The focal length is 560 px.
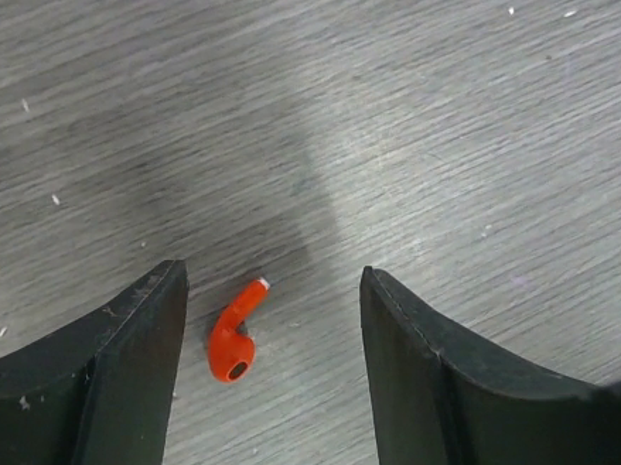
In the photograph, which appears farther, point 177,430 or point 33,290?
point 177,430

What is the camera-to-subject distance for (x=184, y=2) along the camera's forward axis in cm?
15.2

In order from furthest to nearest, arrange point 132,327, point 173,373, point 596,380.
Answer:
point 596,380
point 173,373
point 132,327

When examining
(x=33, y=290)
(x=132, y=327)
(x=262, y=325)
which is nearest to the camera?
(x=132, y=327)

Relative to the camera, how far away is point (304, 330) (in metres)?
0.182

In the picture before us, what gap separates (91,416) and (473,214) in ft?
0.482

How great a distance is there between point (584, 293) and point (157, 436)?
0.534 ft

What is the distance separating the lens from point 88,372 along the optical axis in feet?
0.246

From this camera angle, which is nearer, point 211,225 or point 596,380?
point 211,225

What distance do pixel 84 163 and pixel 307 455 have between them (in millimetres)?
121

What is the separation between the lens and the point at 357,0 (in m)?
0.164

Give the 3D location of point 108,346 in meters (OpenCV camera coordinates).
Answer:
(-0.032, 0.018, 0.086)

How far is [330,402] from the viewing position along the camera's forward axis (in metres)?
0.190

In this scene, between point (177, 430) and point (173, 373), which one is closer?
point (173, 373)

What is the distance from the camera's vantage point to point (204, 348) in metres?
0.175

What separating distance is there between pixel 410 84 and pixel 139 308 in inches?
4.42

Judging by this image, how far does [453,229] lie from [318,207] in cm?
4.8

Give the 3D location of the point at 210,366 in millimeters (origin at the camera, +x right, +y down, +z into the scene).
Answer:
(-32, 43, 177)

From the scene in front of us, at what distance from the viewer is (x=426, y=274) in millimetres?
189

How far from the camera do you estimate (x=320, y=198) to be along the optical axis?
0.572 ft

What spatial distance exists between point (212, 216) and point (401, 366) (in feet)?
0.284

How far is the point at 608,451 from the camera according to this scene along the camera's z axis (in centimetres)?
4.5

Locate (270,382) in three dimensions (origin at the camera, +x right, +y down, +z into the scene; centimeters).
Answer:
(-1.3, 4.9, 18.3)
